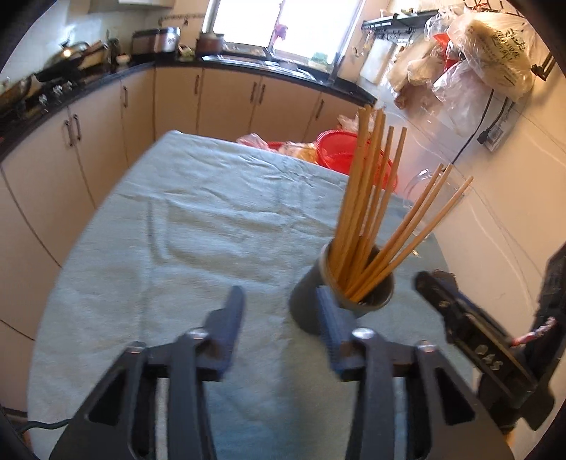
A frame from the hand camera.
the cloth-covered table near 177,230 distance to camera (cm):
27.2
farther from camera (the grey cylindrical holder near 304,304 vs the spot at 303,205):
spot at 303,205
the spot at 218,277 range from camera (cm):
24.9
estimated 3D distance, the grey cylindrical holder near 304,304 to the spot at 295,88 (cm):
126.7
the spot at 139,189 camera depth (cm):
29.2
